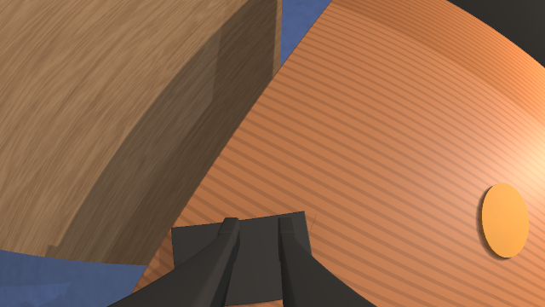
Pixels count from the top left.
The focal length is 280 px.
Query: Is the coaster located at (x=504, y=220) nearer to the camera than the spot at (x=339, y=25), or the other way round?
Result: the coaster located at (x=504, y=220)
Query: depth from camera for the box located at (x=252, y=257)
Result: 21.6cm
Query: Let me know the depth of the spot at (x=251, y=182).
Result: 26.4cm
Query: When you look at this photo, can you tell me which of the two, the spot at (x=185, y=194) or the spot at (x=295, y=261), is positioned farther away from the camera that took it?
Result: the spot at (x=185, y=194)
